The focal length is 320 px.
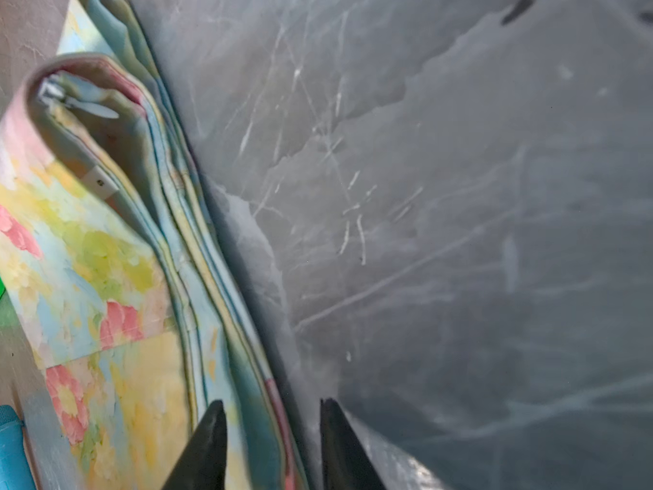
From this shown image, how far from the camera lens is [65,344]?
0.170 m

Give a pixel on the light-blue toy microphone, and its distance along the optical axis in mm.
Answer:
(6, 462), 353 mm

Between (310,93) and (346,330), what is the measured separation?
0.068 meters

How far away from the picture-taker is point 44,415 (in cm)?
31.6

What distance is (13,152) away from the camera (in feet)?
0.363

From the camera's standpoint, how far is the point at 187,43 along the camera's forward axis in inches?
4.86

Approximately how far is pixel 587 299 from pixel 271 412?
0.306 feet

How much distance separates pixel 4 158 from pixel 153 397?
11.8 centimetres

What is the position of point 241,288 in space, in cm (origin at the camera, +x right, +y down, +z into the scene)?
(-3.4, 1.6, 12.4)

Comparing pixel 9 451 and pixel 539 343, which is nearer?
pixel 539 343

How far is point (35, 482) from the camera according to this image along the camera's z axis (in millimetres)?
381

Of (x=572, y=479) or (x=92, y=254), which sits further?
(x=92, y=254)

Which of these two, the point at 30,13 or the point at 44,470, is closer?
the point at 30,13

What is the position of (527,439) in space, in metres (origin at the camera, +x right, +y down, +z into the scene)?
(0.043, 0.040, 0.082)

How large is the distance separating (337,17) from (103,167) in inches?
3.84

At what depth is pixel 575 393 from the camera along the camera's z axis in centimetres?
7.6

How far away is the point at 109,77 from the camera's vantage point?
0.374 feet

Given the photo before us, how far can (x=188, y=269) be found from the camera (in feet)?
0.394
